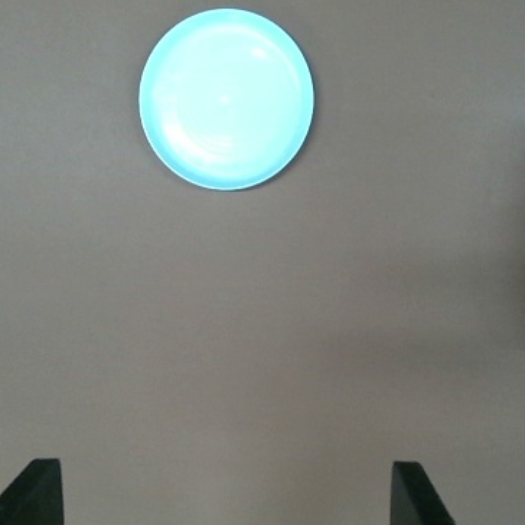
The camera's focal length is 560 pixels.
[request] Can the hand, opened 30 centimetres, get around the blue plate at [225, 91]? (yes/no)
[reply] yes
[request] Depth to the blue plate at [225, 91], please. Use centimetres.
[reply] Maybe 59.8 centimetres.
